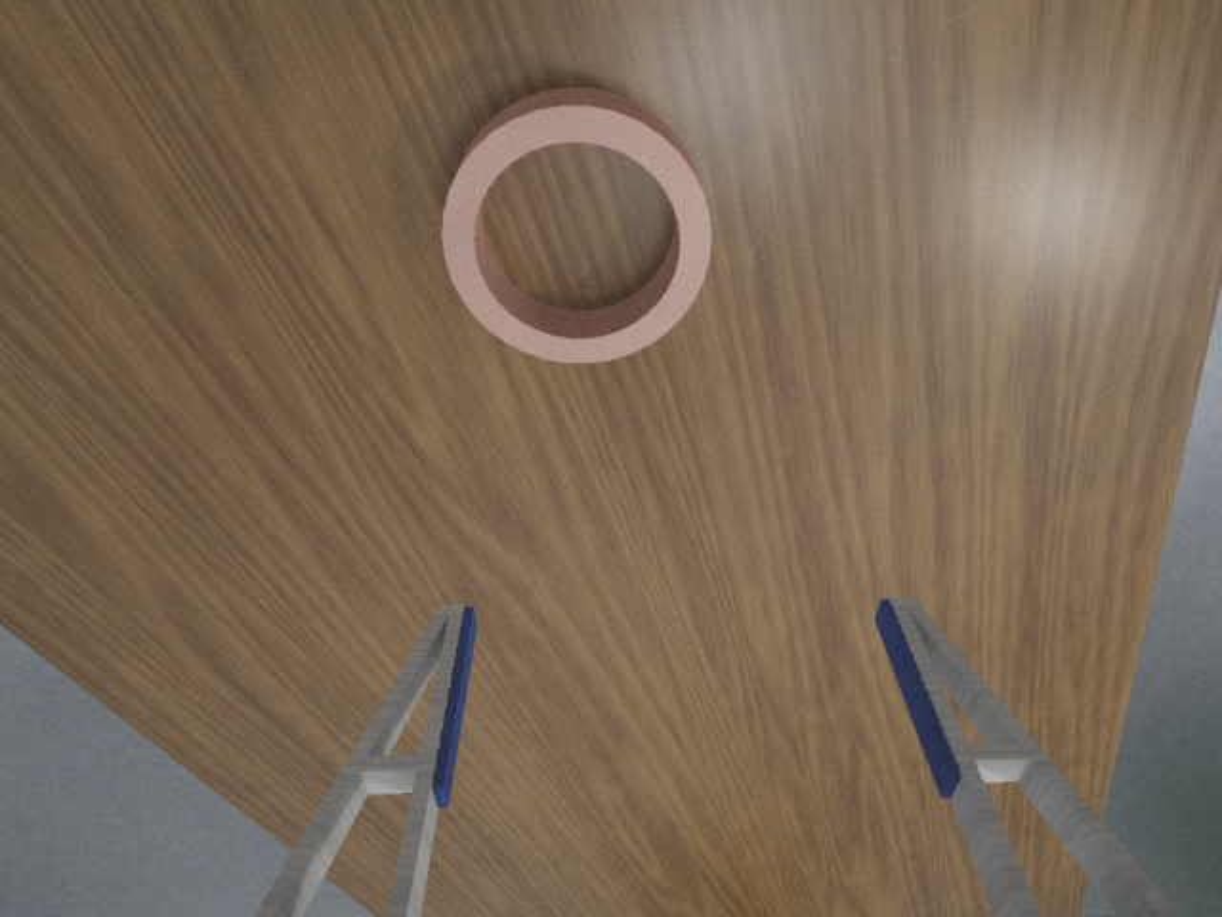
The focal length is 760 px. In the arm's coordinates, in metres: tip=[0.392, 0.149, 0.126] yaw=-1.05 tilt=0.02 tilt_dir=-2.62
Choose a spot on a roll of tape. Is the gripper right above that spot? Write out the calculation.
Roll of tape: at (545, 319)
Spot straight below the gripper: (628, 151)
Offset right in the picture ~ -0.034 m
Offset up in the picture ~ -0.063 m
Picture right, in the arm's axes = (cos(yaw), sin(yaw)) = (cos(-1.05), sin(-1.05)) = (0.498, -0.867)
Picture up, in the arm's axes = (-sin(yaw), cos(yaw)) = (0.867, 0.498)
Move = offset right * picture right + offset up * picture up = -0.034 * (0.498, -0.867) + (-0.063) * (0.867, 0.498) = (-0.072, -0.002) m
Goal = tip + move = (0.392, 0.149) + (-0.072, -0.002) = (0.320, 0.147) m
Distance to move = sqrt((-0.072)**2 + (-0.002)**2) = 0.072 m
Lined up (within 0.02 m)? 0.072 >= 0.02, so no
